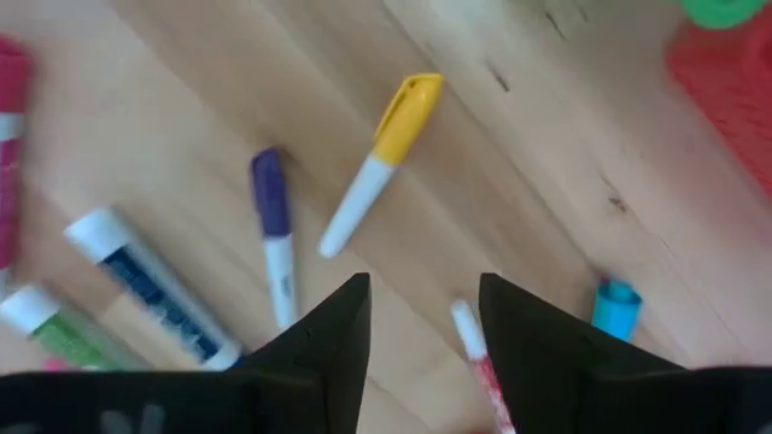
Q: In image terms, is the needed movement of the purple marker located at (274, 222) to the left or to the right to align it with the gripper?
A: Right
Q: fingertips to the left of the yellow marker located at (382, 160)? Write 1 for yes and 0 for no.
A: 0
Q: Which vertical direction, in this photo, should the gripper move to put distance between itself and the yellow marker located at (382, 160)?
A: Down
